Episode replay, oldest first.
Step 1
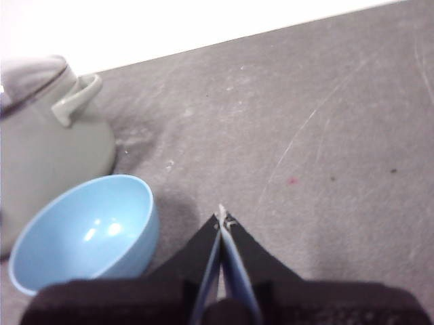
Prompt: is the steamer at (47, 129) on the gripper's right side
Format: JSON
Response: {"value": false}

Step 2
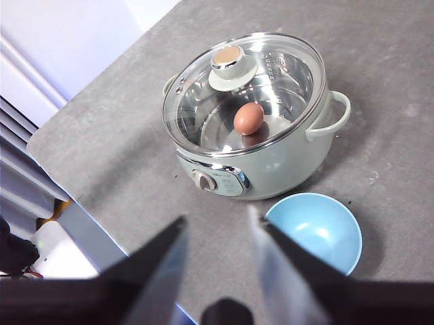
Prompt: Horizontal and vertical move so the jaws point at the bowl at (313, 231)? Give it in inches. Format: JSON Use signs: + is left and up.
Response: {"left_in": -4.9, "up_in": -6.5}

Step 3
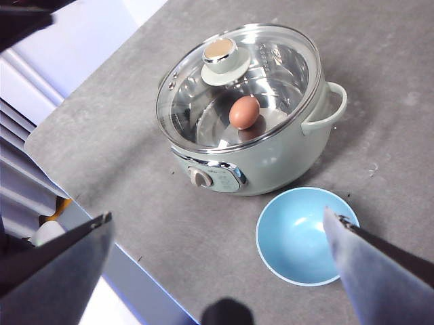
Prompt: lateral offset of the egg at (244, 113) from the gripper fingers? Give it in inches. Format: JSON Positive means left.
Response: {"left_in": -1.3}

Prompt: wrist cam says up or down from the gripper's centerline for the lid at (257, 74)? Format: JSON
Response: {"value": "up"}

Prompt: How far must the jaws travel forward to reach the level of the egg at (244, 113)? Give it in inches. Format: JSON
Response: {"value_in": 13.5}

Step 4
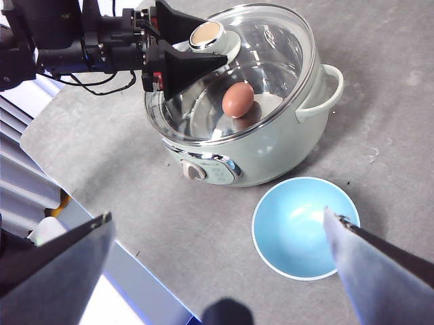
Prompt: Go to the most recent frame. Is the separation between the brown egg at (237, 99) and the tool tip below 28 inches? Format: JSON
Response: {"value": true}

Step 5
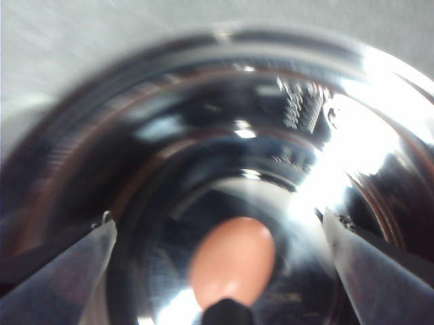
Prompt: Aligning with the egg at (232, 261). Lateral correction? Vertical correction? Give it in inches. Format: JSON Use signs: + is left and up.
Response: {"left_in": -0.2, "up_in": -1.3}

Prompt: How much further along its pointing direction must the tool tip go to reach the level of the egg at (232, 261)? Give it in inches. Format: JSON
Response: {"value_in": 0.6}

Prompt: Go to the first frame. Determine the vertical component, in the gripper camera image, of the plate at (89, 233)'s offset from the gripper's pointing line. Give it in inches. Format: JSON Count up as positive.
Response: {"up_in": -4.0}

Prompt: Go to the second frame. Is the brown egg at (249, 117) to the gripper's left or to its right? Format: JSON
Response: {"value": "right"}

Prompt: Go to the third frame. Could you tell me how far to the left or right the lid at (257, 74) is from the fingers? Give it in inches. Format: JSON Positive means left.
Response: {"left_in": -2.4}

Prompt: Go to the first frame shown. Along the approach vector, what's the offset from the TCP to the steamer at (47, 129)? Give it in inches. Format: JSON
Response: {"value_in": 6.9}

